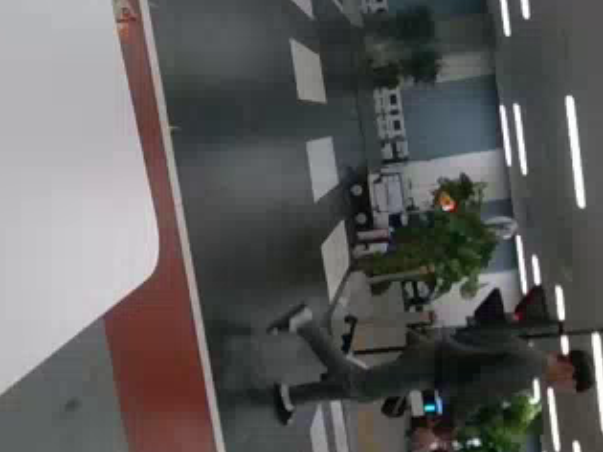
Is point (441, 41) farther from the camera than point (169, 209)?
yes
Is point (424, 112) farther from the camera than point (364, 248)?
yes
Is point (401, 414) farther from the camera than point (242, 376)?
yes
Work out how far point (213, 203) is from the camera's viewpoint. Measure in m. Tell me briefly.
Maybe 3.71 meters.
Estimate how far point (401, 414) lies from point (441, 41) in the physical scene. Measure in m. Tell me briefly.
About 5.24 meters apart.
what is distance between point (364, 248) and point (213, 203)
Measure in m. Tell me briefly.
~6.04 meters
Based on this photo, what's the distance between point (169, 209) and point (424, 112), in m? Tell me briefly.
8.72 meters
